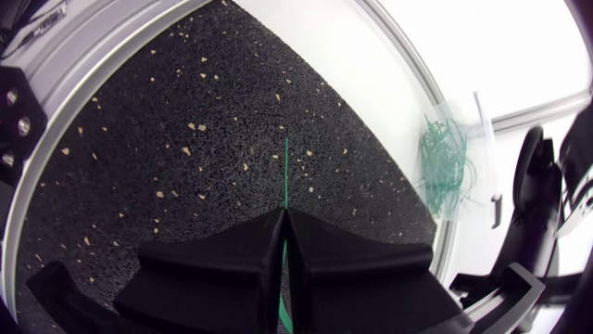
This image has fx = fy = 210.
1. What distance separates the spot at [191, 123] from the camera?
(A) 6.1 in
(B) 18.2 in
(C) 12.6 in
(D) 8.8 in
A
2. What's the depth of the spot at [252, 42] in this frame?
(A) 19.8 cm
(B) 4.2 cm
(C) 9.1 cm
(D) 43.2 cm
A
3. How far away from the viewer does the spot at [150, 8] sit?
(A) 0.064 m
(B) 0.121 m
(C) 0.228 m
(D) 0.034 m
B
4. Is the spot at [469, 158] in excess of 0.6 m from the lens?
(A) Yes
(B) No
B
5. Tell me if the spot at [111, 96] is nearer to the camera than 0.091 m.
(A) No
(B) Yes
A
